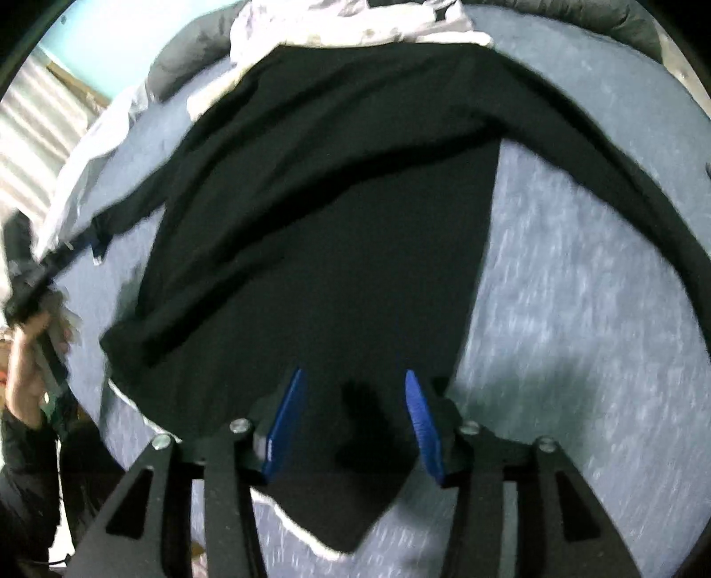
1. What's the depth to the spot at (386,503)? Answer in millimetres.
139 millimetres
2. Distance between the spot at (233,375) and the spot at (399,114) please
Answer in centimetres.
27.4 centimetres
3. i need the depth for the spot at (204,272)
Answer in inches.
9.3 inches
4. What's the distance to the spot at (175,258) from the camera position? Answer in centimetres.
26.2 centimetres
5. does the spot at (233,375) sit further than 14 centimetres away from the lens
Yes
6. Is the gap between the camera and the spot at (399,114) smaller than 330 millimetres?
Yes
